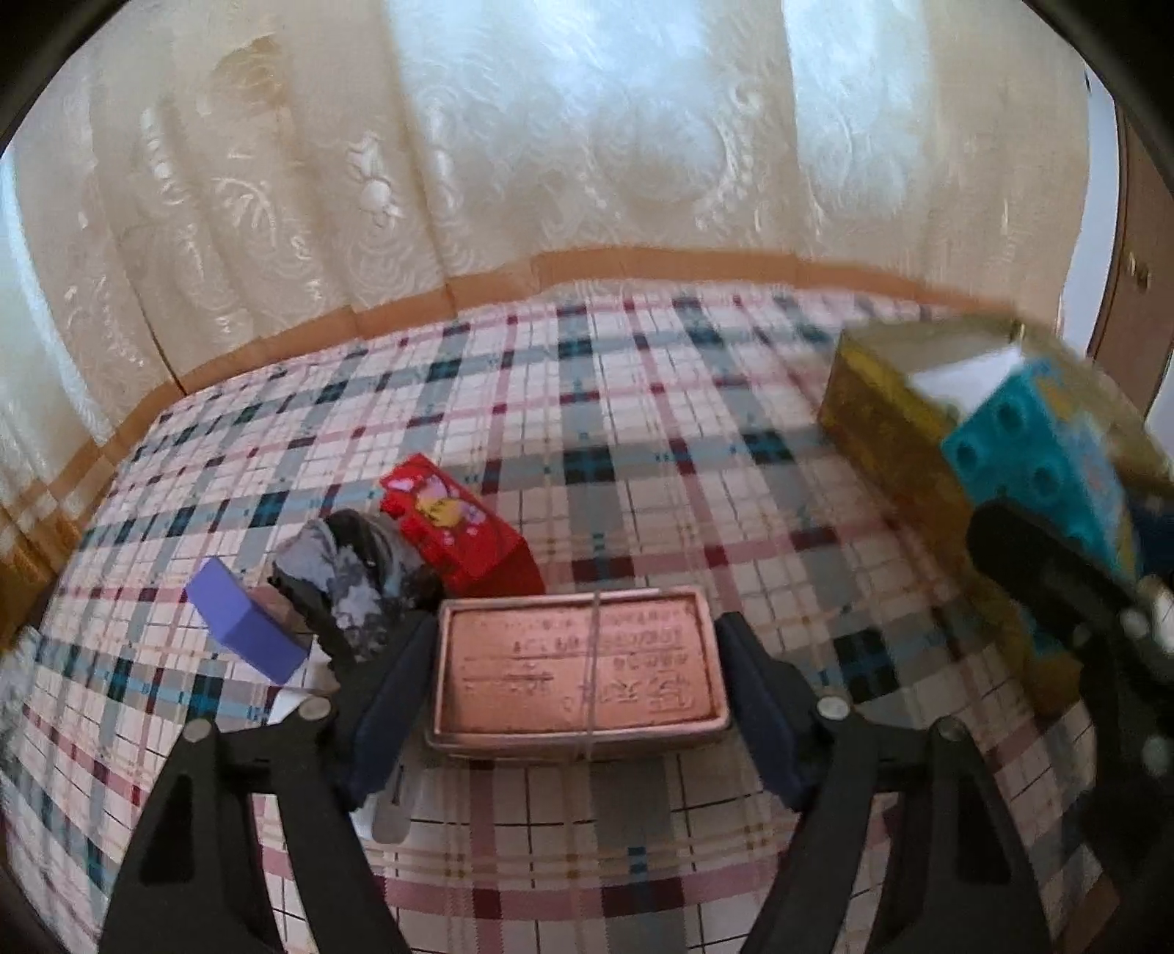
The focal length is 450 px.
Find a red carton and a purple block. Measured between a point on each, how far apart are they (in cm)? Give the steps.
Red carton: pixel (478, 555), depth ≈ 12.6 cm
Purple block: pixel (238, 624), depth ≈ 10.9 cm
Difference across the image ≈ 8.2 cm
Depth difference = 12.6 - 10.9 = 1.7 cm
Straight-line distance = √(difference across the image² + depth difference²) = √(8.2² + 1.7²) = 8.4 cm
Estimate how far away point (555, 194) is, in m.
0.28
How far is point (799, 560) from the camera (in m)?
0.15
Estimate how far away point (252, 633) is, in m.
0.11
